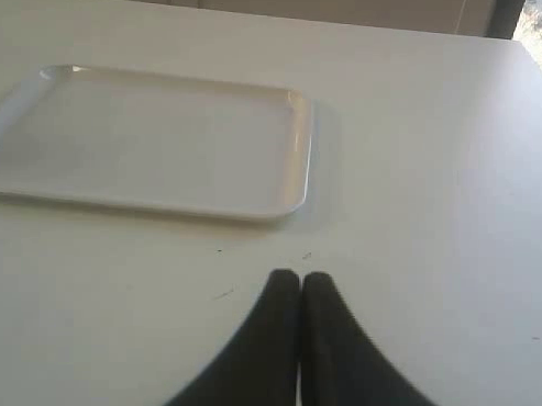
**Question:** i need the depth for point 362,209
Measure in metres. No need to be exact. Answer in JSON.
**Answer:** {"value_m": 0.39}

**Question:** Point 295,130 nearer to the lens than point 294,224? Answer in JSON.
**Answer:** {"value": false}

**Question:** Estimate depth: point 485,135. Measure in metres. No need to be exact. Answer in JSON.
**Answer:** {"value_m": 0.47}

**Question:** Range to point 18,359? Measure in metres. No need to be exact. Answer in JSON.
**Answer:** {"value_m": 0.29}

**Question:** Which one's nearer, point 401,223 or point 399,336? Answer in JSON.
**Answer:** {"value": "point 399,336"}

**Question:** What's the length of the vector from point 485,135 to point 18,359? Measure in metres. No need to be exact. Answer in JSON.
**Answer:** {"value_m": 0.39}

